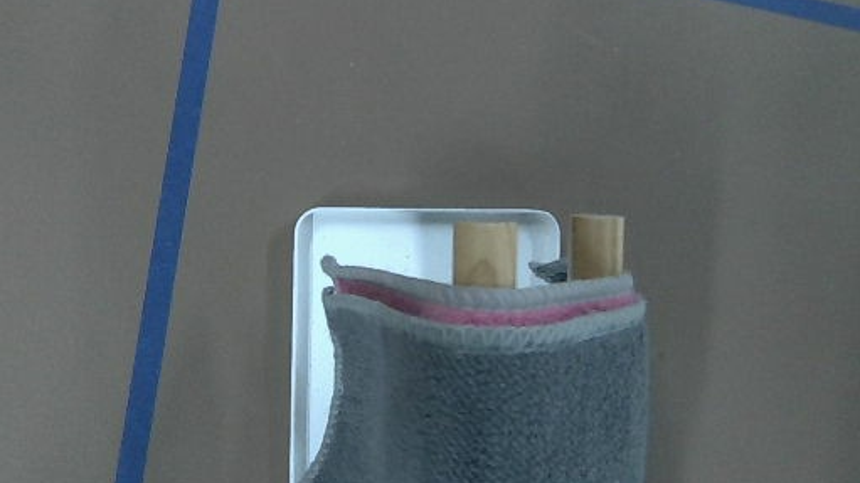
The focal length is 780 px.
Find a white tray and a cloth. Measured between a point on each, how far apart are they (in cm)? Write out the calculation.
White tray: at (404, 241), depth ≈ 31.0 cm
Cloth: at (475, 472), depth ≈ 17.8 cm
Offset in the image plane ≈ 4.7 cm
Depth offset = 31.0 - 17.8 = 13.2 cm
Straight-line distance = √(offset in the image plane² + depth offset²) = √(4.7² + 13.2²) = 14.0 cm
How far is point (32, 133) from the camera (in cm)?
28.8
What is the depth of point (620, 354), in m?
0.196
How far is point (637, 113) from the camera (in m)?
0.328
